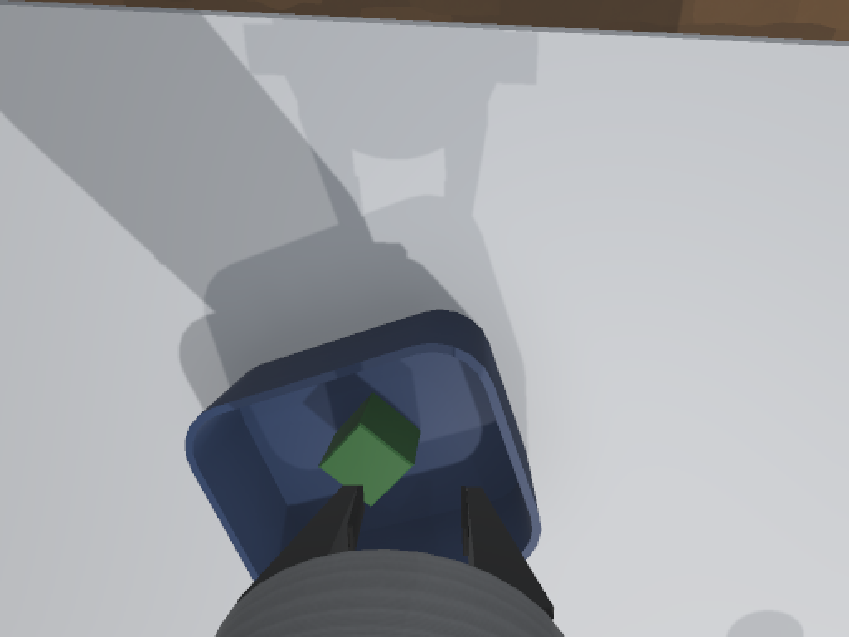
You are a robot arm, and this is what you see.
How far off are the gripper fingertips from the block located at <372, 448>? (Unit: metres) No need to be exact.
about 0.04 m

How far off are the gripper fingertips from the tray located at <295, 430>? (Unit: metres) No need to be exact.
about 0.08 m

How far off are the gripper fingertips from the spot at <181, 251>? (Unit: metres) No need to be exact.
about 0.14 m

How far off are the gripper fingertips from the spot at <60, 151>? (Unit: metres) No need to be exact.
about 0.19 m

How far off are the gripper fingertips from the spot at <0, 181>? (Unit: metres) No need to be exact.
about 0.21 m

